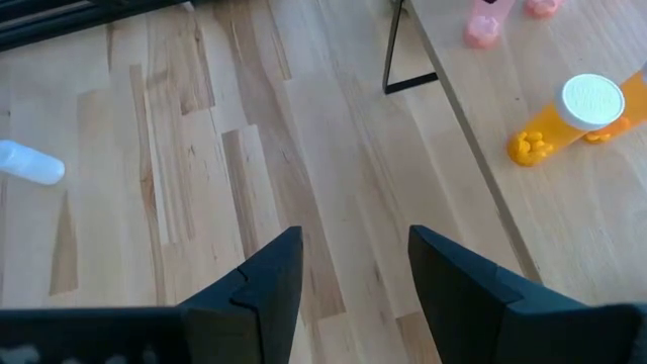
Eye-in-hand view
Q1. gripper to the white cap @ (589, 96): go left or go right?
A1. right

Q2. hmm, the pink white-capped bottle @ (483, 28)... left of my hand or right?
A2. right

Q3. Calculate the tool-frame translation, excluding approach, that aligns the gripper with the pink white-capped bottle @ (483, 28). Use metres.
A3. 0.10 metres to the right; 0.08 metres up

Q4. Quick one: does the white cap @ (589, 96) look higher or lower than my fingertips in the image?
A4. higher

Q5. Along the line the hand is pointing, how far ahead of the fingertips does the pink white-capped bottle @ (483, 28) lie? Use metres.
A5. ~0.16 metres

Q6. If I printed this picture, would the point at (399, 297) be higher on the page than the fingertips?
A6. no

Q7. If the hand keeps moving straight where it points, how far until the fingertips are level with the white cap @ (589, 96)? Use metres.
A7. ~0.06 metres

